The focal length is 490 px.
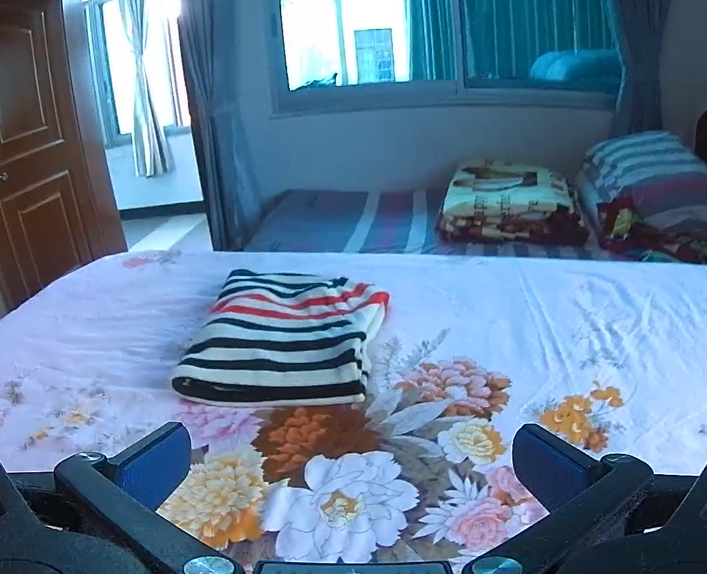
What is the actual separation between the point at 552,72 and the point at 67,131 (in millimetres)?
2391

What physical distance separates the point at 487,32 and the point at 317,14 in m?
0.789

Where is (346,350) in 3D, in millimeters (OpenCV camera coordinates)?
(-7, 62, 479)

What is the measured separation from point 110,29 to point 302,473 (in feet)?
12.840

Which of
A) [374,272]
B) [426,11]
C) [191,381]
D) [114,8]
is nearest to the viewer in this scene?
[191,381]

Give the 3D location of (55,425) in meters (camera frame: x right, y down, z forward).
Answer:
(-0.328, 0.148, 0.449)

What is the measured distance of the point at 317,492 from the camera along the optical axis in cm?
36.8

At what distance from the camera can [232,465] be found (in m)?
0.400

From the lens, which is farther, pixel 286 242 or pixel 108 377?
pixel 286 242

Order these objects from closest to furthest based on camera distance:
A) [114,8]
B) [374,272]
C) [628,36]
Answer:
[374,272], [628,36], [114,8]

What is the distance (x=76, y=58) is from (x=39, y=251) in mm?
1039

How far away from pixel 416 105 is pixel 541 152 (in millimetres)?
597

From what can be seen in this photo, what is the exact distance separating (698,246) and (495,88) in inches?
44.38

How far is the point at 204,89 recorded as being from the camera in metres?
1.955

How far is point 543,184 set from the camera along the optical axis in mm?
1626

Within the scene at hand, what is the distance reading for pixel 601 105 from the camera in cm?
191.0

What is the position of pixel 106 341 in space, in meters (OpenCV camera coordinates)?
(-0.338, 0.072, 0.605)

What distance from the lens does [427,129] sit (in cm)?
209.0

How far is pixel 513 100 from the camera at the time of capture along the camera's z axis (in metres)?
1.981

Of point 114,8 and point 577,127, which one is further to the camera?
point 114,8

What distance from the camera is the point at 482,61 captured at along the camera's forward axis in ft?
6.585

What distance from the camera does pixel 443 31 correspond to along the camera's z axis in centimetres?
196.9

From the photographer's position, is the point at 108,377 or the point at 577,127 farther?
the point at 577,127
